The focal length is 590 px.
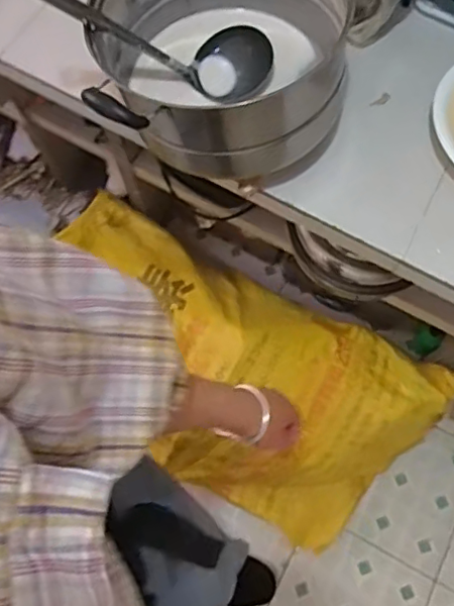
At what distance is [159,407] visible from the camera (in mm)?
394

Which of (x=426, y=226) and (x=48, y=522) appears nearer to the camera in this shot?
(x=48, y=522)

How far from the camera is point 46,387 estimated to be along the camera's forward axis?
11.13 inches

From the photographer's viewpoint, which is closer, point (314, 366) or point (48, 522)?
point (48, 522)

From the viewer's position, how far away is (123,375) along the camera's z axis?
15.42 inches

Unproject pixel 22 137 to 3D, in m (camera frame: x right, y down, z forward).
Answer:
(-0.489, -0.405, 1.439)

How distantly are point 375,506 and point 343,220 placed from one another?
32.17 inches

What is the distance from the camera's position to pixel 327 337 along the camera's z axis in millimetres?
1191

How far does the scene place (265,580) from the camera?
129.1cm

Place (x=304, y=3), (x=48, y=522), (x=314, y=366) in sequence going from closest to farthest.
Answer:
(x=48, y=522), (x=304, y=3), (x=314, y=366)

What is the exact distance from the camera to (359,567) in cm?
130.8

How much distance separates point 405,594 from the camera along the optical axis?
1.284 m

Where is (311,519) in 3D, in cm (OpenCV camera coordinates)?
(18.4, 45.1, 128.0)

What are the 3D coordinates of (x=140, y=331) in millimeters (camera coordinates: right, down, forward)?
(-55, 17, 396)

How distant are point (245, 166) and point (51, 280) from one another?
0.379 metres

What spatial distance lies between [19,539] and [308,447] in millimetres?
980

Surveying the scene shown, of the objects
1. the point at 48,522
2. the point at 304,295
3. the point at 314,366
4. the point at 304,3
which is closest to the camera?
the point at 48,522

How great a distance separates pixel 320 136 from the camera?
675 millimetres

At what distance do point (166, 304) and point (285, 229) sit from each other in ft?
0.957

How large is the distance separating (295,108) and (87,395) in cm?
38.5

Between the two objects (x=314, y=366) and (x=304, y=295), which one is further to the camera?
(x=304, y=295)

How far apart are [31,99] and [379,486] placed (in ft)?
3.660

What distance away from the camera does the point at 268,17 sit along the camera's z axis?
744 mm
